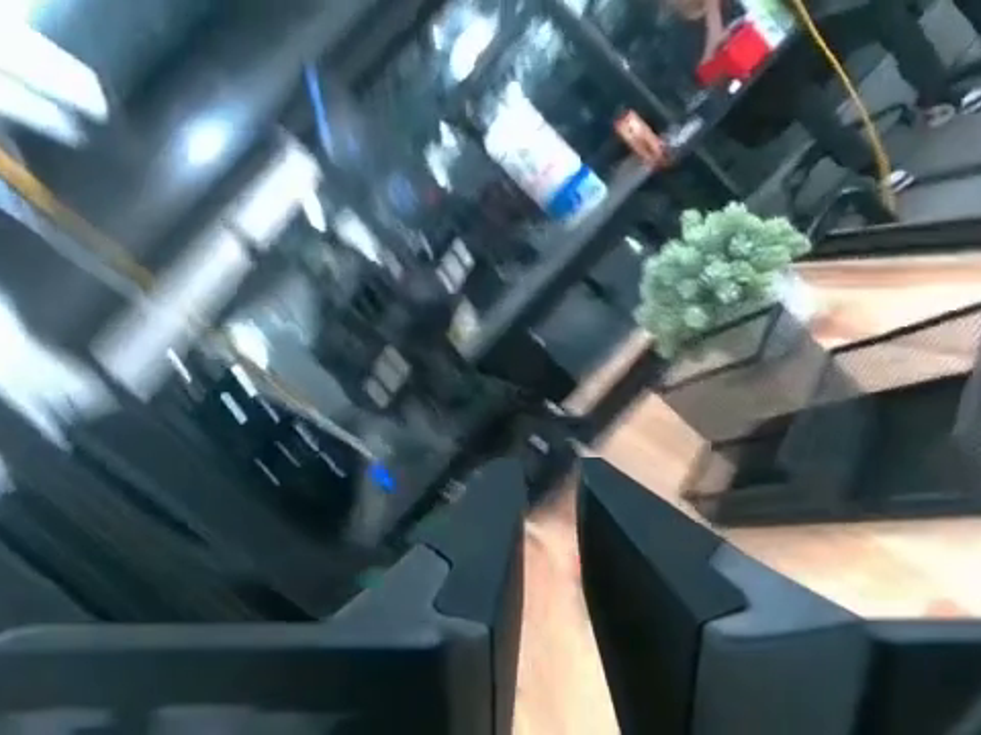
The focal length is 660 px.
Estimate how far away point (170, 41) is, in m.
3.34
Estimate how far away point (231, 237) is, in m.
3.53
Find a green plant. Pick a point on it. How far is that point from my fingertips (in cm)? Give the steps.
Where the fingertips would meet: at (560, 480), depth ≈ 10.9 cm
Green plant: at (712, 274), depth ≈ 54.7 cm
Forward = object depth - fingertip depth = 54.7 - 10.9 = 43.8 cm
Right of the fingertips ≈ 16.8 cm
Down from the fingertips ≈ -9.6 cm
Distance = sqrt(forward^2 + right^2 + down^2) = sqrt(43.8^2 + 16.8^2 + (-9.6)^2) = 47.9 cm
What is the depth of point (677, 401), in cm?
49.0
